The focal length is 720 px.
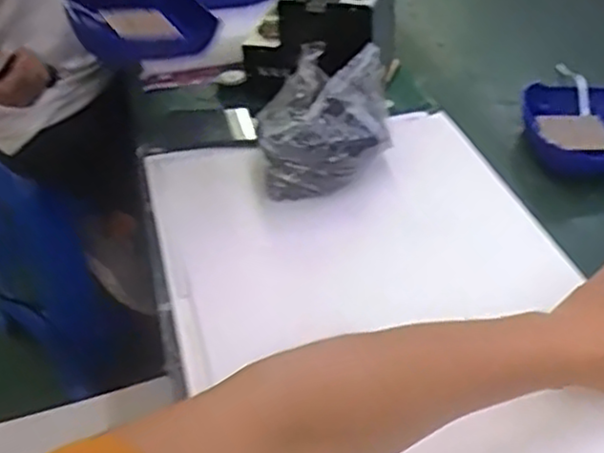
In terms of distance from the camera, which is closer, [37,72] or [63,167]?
[37,72]

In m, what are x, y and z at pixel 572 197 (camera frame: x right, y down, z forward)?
(0.334, -0.035, 0.897)

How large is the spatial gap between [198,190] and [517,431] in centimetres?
45.9

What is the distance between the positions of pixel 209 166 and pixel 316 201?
13.8 centimetres

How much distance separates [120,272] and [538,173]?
1.04 metres

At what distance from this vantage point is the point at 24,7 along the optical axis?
1.08m

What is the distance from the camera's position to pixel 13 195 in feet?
4.95

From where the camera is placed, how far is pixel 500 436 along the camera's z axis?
1.831 ft

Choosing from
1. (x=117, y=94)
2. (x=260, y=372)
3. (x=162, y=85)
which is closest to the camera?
(x=260, y=372)

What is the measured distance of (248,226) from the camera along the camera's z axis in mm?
836

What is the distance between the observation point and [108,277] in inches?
57.31

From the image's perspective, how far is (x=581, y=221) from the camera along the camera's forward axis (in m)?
0.90

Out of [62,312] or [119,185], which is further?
[62,312]

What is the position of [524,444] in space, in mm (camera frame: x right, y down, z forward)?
(172, 169, 557)

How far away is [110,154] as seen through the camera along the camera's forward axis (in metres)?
1.33

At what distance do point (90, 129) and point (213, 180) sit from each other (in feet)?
1.63

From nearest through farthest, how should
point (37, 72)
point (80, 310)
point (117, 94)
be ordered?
point (37, 72), point (117, 94), point (80, 310)

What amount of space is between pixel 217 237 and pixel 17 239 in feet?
3.19

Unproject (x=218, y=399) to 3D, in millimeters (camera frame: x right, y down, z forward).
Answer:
(-46, 95, 397)

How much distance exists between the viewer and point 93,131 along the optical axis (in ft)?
4.14

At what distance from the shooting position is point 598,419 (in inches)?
22.31

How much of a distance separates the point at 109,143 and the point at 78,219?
0.968ft

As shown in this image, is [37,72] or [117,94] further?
[117,94]
